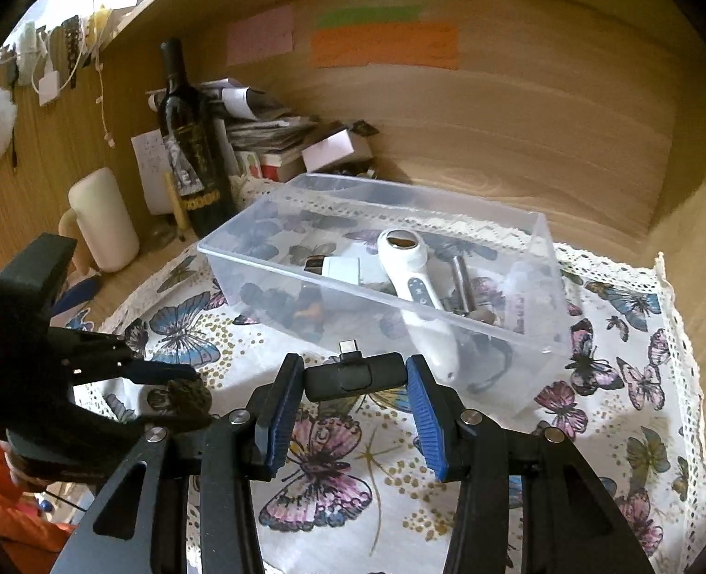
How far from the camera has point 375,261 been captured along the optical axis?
290 mm

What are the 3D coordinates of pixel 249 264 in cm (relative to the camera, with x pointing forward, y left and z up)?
(17.6, 6.6, 1.5)

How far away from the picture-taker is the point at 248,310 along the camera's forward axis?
0.750 feet

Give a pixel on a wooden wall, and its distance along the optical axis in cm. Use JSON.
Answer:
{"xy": [546, 124], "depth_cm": 25.1}

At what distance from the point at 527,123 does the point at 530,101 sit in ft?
0.099

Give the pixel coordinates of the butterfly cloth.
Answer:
(616,357)

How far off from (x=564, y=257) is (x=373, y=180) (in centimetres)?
23.9

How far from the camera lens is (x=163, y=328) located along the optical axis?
231 mm

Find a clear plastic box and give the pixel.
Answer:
[542, 231]

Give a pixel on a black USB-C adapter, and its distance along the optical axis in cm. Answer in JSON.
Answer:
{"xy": [353, 376], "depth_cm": 11.7}

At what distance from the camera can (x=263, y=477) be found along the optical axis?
0.061m

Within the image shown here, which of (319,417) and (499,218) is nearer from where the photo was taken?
(319,417)

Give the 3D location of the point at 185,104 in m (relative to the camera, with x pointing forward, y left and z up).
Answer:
(0.255, 0.206, 0.225)

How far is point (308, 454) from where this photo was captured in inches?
5.93

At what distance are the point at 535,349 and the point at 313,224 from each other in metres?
0.290

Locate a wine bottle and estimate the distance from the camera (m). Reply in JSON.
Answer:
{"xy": [193, 143], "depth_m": 0.279}

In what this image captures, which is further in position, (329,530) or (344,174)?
(344,174)

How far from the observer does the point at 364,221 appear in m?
0.346

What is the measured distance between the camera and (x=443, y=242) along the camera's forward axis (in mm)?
305

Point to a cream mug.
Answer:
(105,227)

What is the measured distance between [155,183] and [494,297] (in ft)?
1.668

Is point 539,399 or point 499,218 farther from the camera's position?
point 499,218

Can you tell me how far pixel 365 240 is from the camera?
0.319 m
